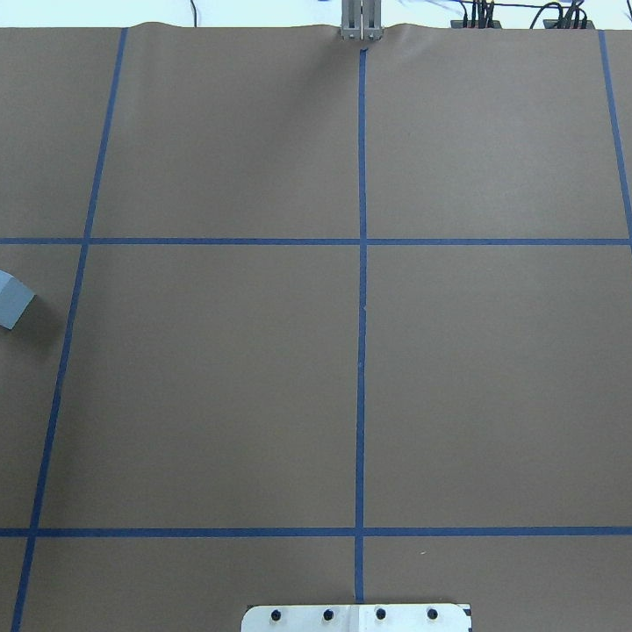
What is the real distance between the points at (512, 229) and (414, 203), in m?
0.151
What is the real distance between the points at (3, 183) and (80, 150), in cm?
12.2
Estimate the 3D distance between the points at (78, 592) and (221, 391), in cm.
28.6
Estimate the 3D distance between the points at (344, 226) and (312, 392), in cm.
25.4
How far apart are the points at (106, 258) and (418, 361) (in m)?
0.474
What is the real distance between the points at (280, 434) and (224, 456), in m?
0.076
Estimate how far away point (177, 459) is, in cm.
78.9
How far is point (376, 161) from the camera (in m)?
0.949
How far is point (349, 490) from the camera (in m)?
0.776
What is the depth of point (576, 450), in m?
0.797
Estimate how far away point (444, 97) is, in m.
0.990
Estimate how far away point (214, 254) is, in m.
0.892
